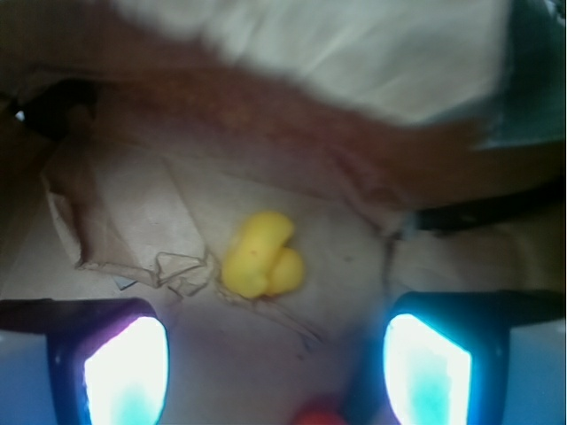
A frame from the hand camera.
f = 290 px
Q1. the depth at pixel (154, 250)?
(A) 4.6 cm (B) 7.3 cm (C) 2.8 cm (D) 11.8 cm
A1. D

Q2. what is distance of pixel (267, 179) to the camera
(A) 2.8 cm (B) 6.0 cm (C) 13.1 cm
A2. C

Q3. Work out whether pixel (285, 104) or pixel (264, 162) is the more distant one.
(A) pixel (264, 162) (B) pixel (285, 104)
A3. A

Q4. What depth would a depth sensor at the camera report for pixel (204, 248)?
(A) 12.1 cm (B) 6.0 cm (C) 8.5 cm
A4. A

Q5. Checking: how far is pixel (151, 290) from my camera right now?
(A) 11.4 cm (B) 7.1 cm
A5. A

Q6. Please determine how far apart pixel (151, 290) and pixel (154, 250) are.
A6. 1.6 cm

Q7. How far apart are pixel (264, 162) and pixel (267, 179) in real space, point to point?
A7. 0.8 cm

